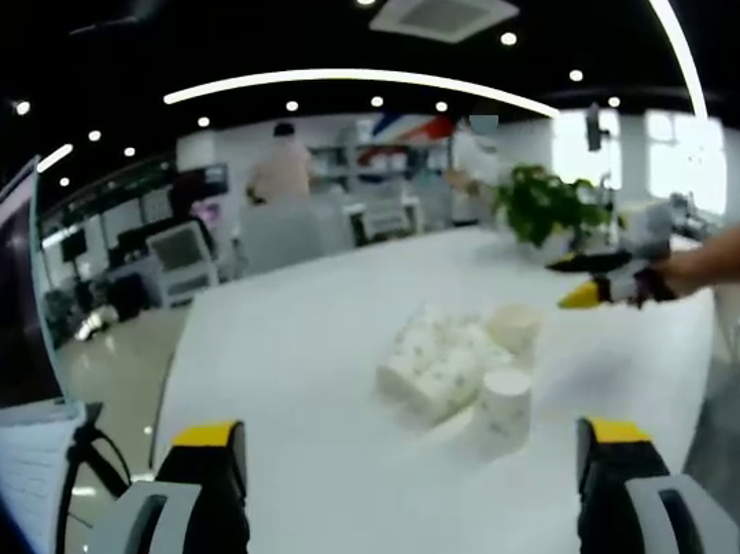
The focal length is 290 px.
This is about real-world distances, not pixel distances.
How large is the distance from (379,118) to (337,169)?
1.430 meters

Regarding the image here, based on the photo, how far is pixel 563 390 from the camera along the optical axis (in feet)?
1.020

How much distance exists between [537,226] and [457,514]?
0.786 m

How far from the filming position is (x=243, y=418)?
353 millimetres

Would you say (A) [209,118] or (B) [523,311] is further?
(A) [209,118]

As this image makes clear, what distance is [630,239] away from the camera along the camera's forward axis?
250mm

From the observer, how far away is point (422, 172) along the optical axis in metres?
5.409

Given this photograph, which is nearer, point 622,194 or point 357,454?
point 357,454

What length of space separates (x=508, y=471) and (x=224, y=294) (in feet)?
3.138

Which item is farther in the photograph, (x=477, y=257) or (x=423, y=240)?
(x=423, y=240)

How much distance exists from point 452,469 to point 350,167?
18.123ft

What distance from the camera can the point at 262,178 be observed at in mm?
2300

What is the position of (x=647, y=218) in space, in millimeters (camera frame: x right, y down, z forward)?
(320, -79, 223)

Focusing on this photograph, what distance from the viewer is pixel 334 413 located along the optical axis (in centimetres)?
35.4

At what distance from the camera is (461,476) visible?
234 millimetres

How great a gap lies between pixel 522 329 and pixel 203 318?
2.556 ft

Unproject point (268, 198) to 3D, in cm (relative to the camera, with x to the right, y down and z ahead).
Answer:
(-87.4, -67.7, 233.6)

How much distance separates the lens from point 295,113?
4.634 meters

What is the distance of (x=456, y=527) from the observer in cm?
18.0

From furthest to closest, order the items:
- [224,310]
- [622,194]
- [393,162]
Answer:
[393,162] > [622,194] > [224,310]

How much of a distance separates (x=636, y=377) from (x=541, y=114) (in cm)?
657.8

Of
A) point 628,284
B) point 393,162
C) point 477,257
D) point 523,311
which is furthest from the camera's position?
point 393,162

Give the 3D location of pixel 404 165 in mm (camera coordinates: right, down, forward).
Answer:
(650, -2273, 5609)
